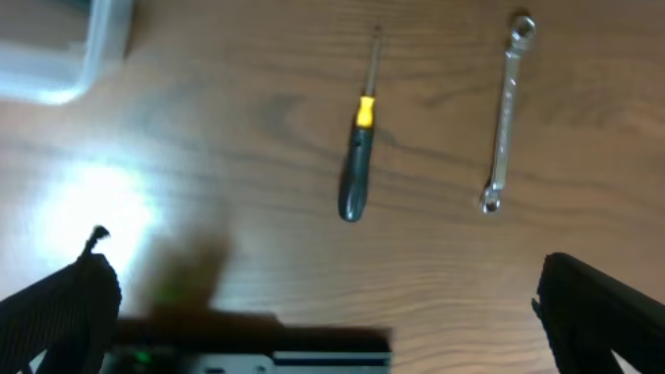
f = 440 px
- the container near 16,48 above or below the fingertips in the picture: Above.
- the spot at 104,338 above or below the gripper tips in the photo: Below.
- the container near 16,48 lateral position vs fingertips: Left: 21 cm.
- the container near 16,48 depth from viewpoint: 30 cm.
